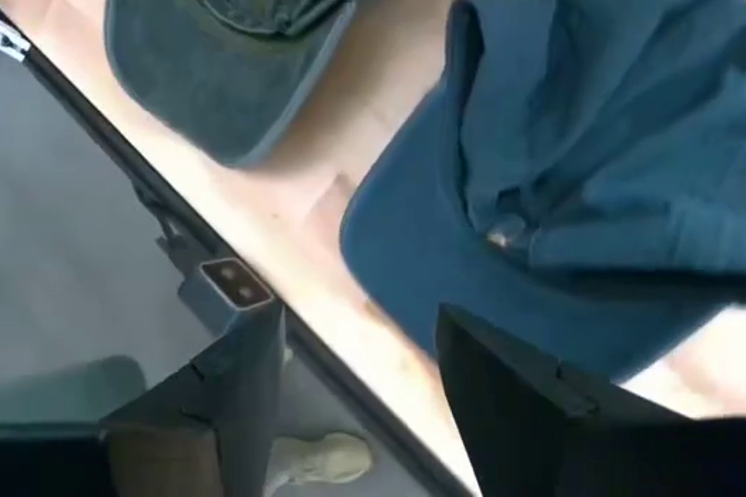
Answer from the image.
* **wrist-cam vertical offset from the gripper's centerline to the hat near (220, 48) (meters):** up: 0.070
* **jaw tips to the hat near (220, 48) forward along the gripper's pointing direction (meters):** 0.252
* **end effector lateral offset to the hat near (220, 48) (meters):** left: 0.082
